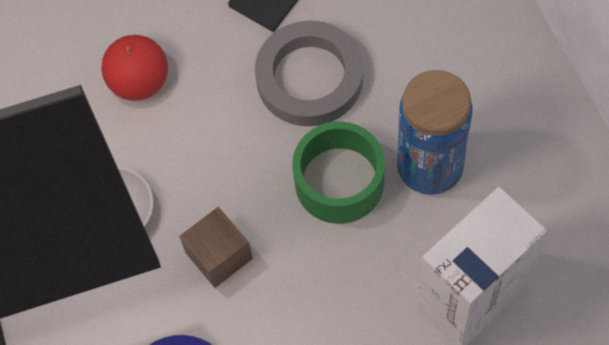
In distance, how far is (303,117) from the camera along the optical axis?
133.6 centimetres

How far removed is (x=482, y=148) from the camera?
4.379 ft

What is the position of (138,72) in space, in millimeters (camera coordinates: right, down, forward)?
(-170, -102, 1324)

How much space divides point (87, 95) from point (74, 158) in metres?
0.449

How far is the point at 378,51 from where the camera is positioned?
1386mm

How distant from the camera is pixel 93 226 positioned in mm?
1059

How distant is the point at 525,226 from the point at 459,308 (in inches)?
3.69

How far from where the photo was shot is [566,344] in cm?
124.7

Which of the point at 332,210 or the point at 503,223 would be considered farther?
the point at 332,210

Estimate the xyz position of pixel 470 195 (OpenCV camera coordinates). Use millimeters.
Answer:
(168, 24, 1314)

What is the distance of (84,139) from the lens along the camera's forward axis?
3.027 ft

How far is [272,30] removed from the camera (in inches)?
55.04

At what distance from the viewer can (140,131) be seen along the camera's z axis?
1362mm

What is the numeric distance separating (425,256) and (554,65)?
34.1cm

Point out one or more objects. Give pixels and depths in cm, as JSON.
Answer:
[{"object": "cube", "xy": [216, 246], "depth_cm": 125.3}]

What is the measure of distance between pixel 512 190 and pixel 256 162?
0.265 meters

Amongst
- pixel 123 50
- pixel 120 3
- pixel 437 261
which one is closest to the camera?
pixel 437 261

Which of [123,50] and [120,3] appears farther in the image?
[120,3]
